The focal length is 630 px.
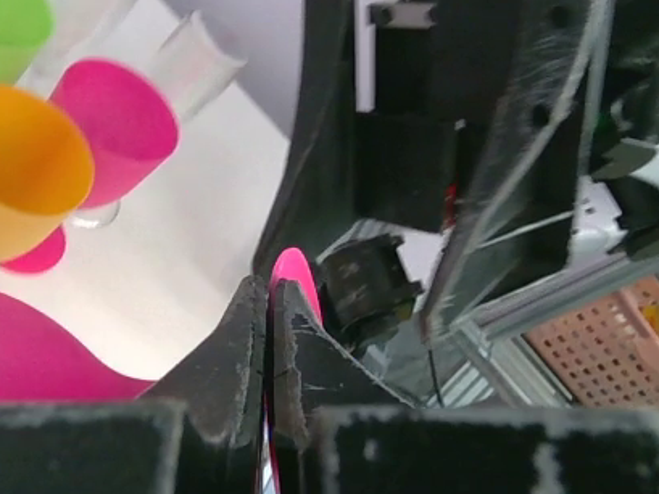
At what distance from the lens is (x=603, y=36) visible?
0.689 ft

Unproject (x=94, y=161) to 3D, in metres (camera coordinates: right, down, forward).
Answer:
(-0.143, -0.052, 0.368)

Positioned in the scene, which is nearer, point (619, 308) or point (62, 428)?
point (62, 428)

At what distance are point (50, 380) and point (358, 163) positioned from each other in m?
0.15

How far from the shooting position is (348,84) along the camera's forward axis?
0.25 metres

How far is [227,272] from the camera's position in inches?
24.56

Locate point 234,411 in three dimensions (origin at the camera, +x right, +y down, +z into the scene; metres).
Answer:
(-0.011, 0.019, 0.074)

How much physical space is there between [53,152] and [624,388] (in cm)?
90.9

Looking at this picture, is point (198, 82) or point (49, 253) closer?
point (198, 82)

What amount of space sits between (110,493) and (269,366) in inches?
2.57

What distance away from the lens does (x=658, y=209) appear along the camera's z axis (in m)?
0.55

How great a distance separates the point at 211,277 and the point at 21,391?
44.9 centimetres

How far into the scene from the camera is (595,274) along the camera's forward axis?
833 millimetres

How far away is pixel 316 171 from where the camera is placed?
0.24 metres

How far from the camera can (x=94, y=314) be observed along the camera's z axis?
1.614 ft

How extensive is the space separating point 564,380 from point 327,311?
0.60m

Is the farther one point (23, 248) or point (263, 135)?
point (263, 135)

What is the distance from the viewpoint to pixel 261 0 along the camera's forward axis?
0.79m

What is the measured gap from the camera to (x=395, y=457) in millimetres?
34

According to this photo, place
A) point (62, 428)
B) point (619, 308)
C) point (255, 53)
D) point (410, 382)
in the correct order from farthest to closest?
1. point (619, 308)
2. point (255, 53)
3. point (410, 382)
4. point (62, 428)

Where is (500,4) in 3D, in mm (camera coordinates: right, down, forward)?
(61, -87, 224)

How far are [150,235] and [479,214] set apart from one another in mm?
434

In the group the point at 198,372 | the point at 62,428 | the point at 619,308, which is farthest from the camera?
the point at 619,308
